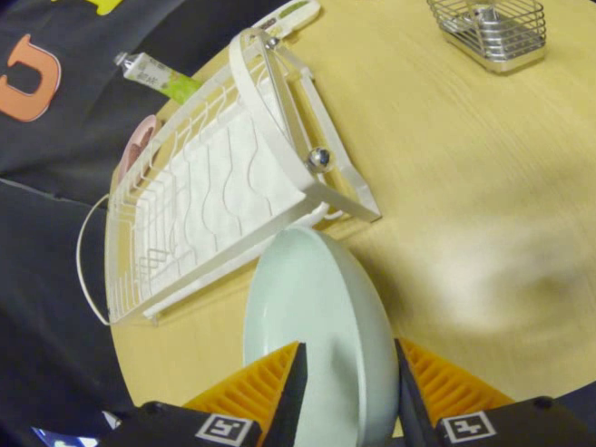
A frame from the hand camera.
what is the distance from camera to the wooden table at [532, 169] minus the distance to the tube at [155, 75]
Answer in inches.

-10.7 in.

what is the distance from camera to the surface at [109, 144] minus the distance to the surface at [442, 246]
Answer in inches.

23.8 in.

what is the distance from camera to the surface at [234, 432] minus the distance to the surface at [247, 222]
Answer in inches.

-9.5 in.

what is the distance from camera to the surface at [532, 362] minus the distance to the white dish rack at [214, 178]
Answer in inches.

-9.8 in.

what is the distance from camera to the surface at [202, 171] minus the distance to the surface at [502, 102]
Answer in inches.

8.8 in.

